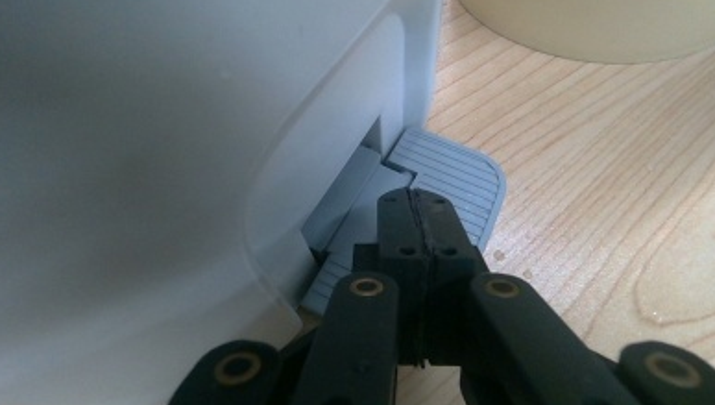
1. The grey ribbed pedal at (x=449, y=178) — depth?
About 132mm
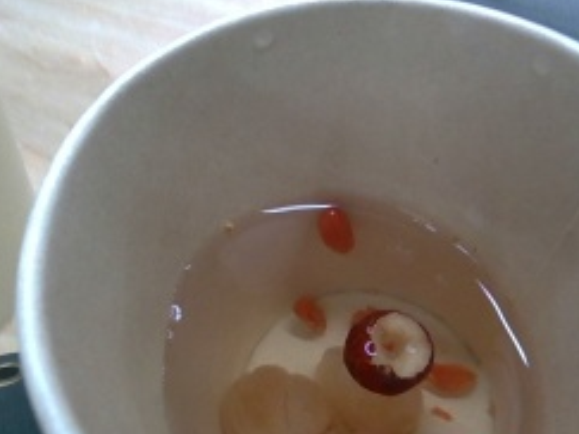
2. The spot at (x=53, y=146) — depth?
About 280mm
